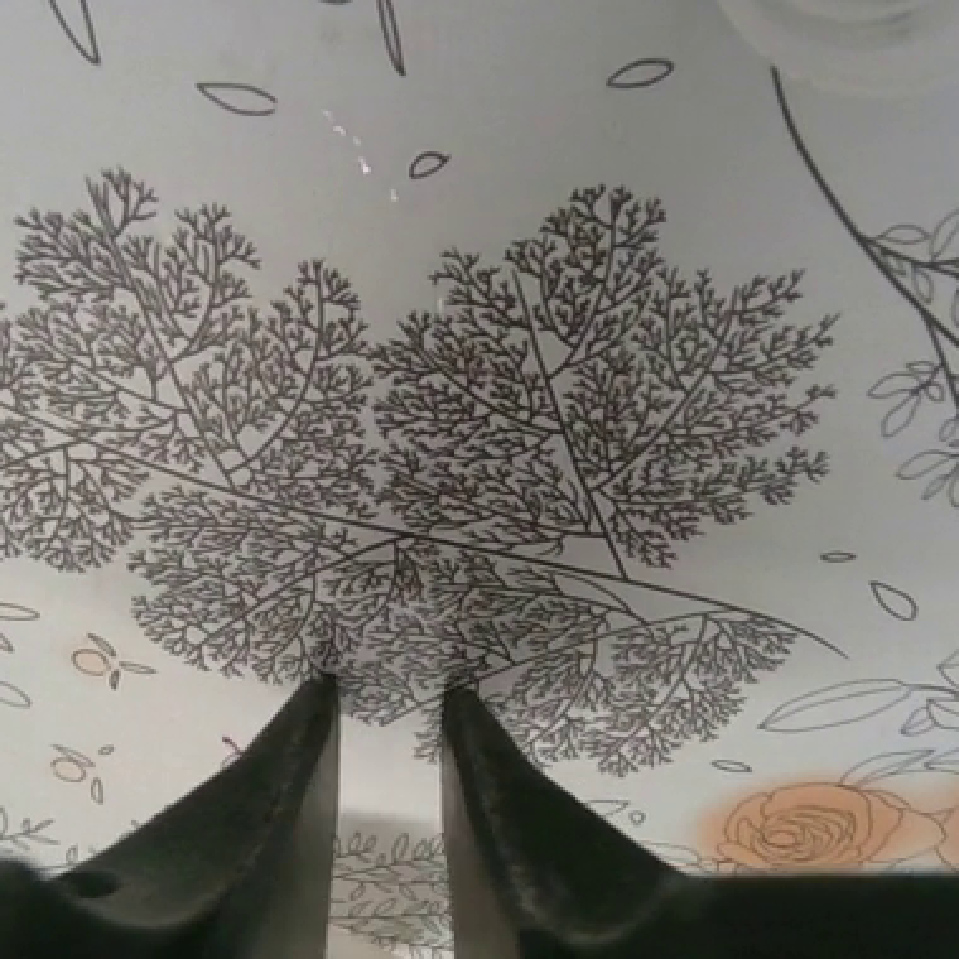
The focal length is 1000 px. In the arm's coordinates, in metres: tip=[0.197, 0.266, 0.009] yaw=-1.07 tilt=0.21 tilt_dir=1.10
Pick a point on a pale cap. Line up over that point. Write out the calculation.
Pale cap: pixel (851, 13)
Where the gripper would land: (387, 700)
Gap right in the image: about 0.042 m
Gap up in the image: about 0.093 m
Image right, in the arm's axes = (cos(yaw), sin(yaw)) = (cos(-1.07), sin(-1.07)) = (0.480, -0.877)
Image up, in the arm's axes = (-sin(yaw), cos(yaw)) = (0.877, 0.480)
Move = gap right * image right + gap up * image up = 0.042 * (0.480, -0.877) + 0.093 * (0.877, 0.480) = (0.102, 0.008) m
Goal = tip + move = (0.197, 0.266) + (0.102, 0.008) = (0.299, 0.274) m
Length of the move = sqrt(0.102^2 + 0.008^2) = 0.102 m
Lined up before the move (within 0.02 m)? 0.102 >= 0.02, so no
